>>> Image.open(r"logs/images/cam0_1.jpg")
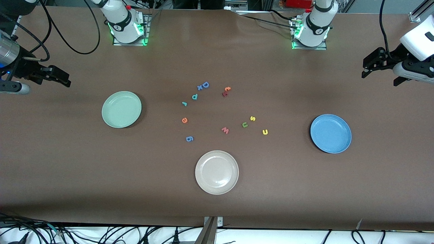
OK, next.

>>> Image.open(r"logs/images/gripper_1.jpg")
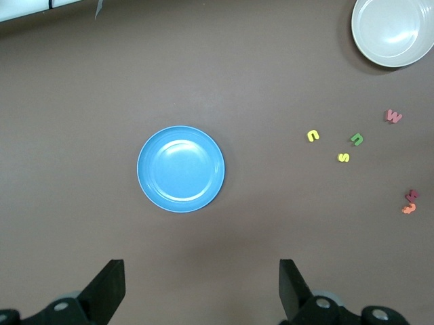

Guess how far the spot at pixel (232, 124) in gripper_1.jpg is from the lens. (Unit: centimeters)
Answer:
About 61.1 centimetres
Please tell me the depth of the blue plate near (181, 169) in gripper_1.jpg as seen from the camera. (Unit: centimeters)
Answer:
About 61.0 centimetres
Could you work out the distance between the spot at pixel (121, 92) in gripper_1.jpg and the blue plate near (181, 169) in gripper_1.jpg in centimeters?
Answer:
About 22.7 centimetres
